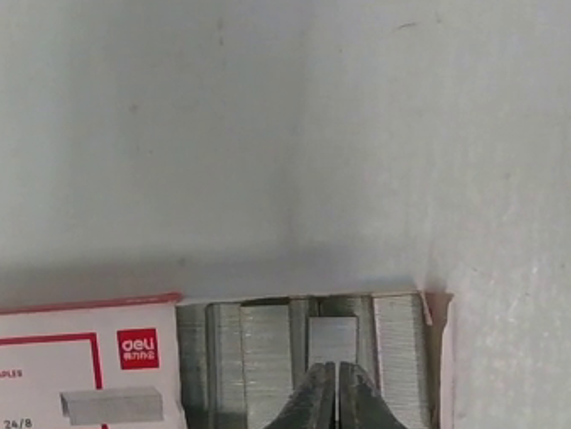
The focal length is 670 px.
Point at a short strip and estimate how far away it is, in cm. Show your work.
Position in the image: (336, 339)
Endpoints: (309, 342), (356, 342)
Size in pixels = 356 − 309 = 47 px
Physical size ≈ 1.2 cm
Distance from the camera = focal length × physical size ÷ size in pixels = 670 × 1.2 ÷ 47 = 17.1 cm
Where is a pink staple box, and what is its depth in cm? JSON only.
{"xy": [46, 378], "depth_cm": 16.2}
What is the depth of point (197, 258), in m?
0.168
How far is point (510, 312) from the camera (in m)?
0.167
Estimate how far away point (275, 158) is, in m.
0.164
